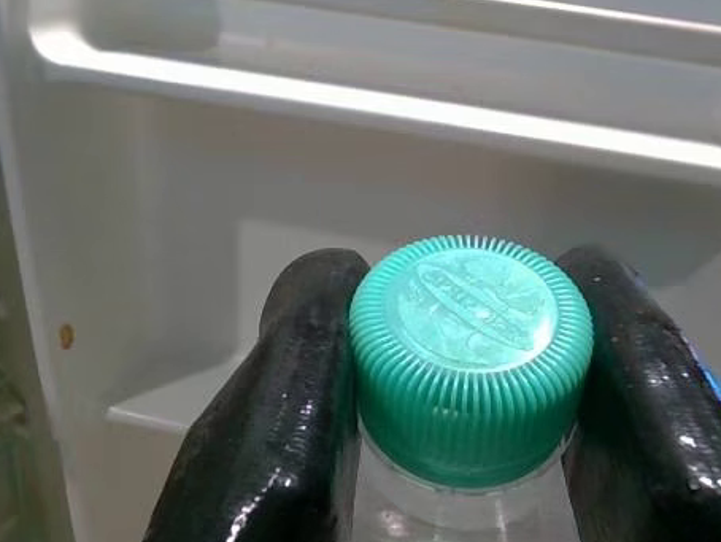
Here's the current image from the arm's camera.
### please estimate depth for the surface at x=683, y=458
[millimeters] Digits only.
58

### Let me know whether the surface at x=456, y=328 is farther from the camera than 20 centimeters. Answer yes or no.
No.

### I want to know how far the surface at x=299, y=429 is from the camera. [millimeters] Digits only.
63

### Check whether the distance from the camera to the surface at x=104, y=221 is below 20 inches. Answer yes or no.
Yes.

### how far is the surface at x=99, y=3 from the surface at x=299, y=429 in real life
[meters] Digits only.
0.308

